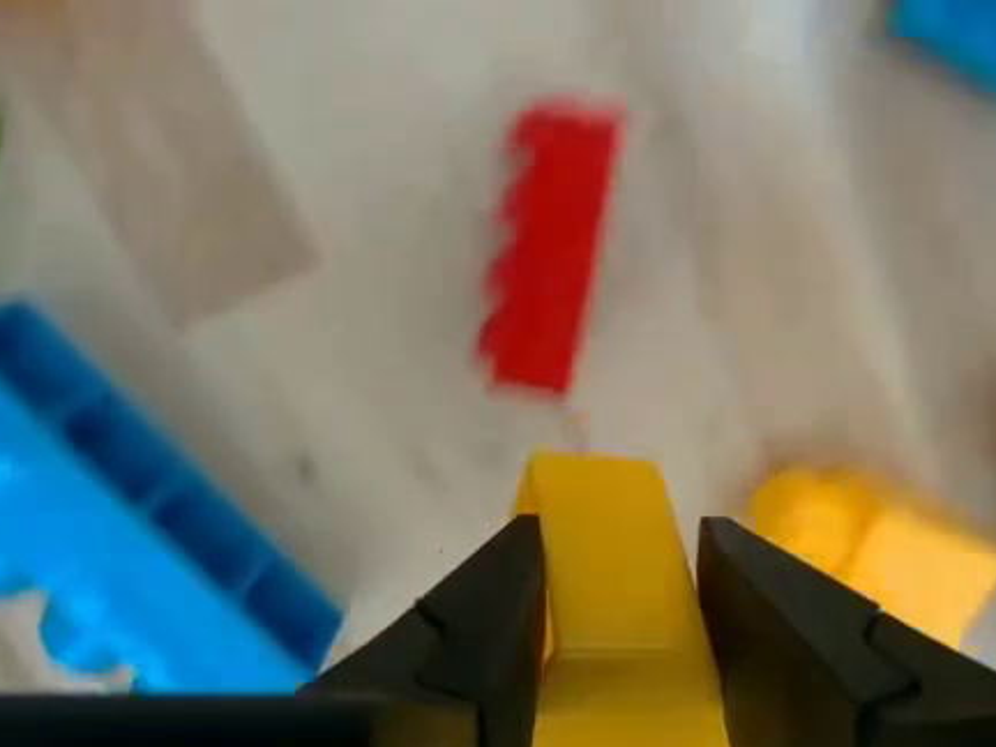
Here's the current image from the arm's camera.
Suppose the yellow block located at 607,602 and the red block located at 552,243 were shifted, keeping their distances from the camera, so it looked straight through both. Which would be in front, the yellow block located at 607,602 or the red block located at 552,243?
the yellow block

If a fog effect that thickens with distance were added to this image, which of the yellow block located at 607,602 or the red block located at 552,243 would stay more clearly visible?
the yellow block

